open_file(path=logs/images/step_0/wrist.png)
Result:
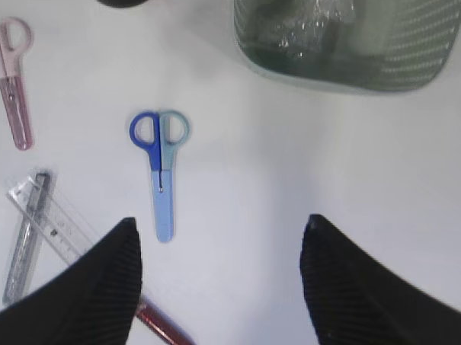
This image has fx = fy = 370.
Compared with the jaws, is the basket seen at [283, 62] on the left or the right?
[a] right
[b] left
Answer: a
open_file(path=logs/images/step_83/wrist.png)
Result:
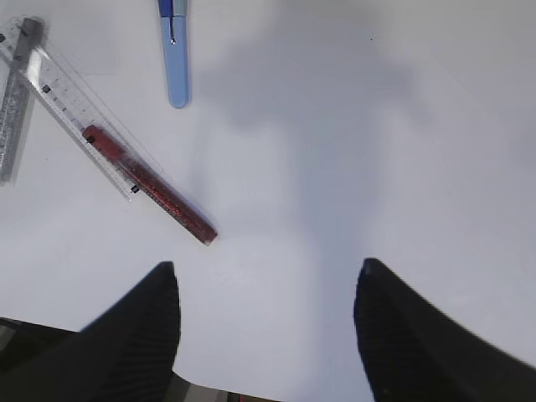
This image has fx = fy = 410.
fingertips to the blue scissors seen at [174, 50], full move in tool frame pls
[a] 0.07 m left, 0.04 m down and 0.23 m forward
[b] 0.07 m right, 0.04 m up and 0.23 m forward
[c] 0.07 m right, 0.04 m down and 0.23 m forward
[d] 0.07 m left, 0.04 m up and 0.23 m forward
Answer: d
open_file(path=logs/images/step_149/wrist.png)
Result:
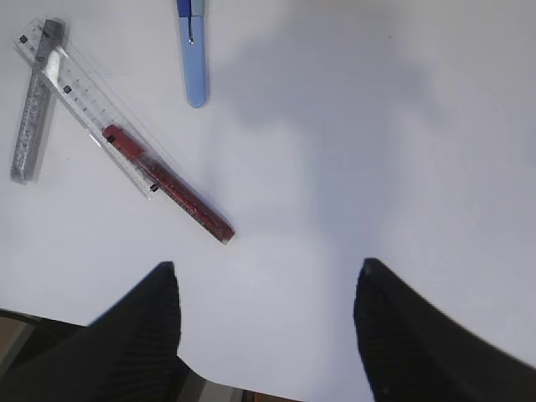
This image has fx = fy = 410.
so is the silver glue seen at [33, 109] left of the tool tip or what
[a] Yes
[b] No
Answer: a
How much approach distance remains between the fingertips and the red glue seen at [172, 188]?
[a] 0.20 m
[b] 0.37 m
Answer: a
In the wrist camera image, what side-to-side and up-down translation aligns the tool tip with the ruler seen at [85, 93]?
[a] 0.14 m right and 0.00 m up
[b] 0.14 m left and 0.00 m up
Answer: b
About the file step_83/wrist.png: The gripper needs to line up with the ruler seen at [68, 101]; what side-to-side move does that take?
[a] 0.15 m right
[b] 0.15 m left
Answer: b
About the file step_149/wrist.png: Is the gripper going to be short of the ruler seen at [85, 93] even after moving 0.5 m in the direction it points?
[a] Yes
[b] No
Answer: b
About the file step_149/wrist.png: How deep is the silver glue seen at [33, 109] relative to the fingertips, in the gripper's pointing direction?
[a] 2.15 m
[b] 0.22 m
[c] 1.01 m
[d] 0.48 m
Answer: b
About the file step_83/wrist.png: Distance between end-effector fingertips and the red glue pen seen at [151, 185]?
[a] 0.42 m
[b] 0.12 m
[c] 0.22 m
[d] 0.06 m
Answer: c
